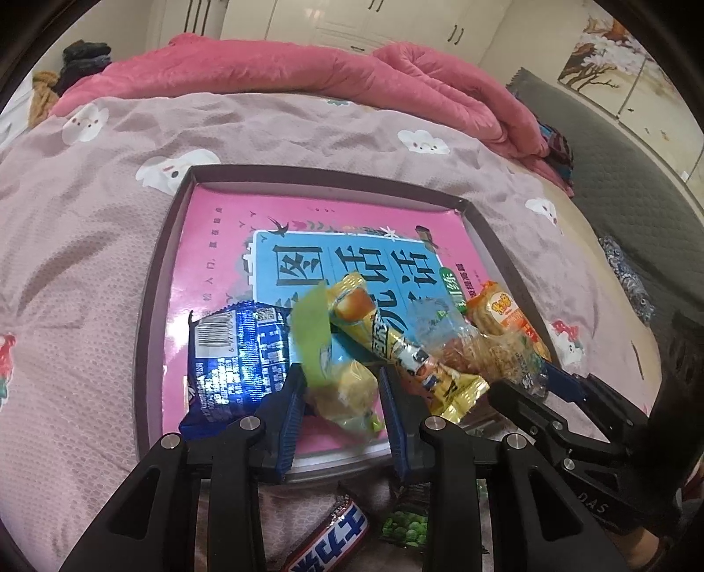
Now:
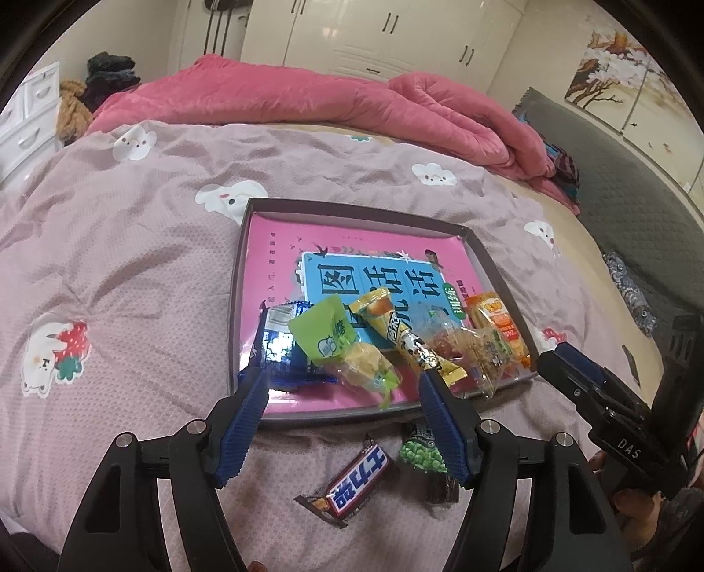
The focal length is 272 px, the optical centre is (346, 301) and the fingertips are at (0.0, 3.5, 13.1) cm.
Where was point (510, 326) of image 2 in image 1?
[526, 326]
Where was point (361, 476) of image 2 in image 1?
[331, 547]
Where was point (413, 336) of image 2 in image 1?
[412, 349]
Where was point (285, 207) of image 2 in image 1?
[236, 175]
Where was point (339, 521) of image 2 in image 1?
out of view
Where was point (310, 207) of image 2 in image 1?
[269, 173]
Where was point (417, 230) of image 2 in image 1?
[405, 202]
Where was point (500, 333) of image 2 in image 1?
[527, 339]
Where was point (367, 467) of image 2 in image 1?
[339, 535]
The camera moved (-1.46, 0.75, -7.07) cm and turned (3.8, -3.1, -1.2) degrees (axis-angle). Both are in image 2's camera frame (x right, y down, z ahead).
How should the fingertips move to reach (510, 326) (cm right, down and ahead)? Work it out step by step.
In image 1: (526, 326)
Lens distortion: large, but it mostly cancels out here
Without the rotation = (526, 326) rotated by (-3.8, 3.1, 1.2) degrees = (549, 350)
Parallax in x = 549 − 510 = 39 px
Pixels from centre = 549 − 346 = 203 px
Depth = (focal length × move right − pixels from centre × move ahead) ÷ parallax = (272 × (-1.46) − 203 × (-7.07)) ÷ 39 = (-397.12 − (-1435.21)) ÷ 39 = 1038.09 ÷ 39 = 26.6 cm
Right of the camera ≈ 18.5 cm
Down from the camera ≈ 2.8 cm
Offset = (right, down, depth) − fingertips = (18.5, 2.8, 26.6) − (0.0, 3.5, 13.1) = (18.5, -0.7, 13.5) cm
Between the fingers? no
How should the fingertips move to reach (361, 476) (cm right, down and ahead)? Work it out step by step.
In image 1: (331, 547)
Lens distortion: too large to triangulate
Estimated depth ≈ 15.3 cm
Right of the camera ≈ 0.9 cm
Down from the camera ≈ 11.5 cm
Offset = (right, down, depth) − fingertips = (0.9, 11.5, 15.3) − (0.0, 3.5, 13.1) = (0.9, 8.0, 2.2) cm
Between the fingers? no
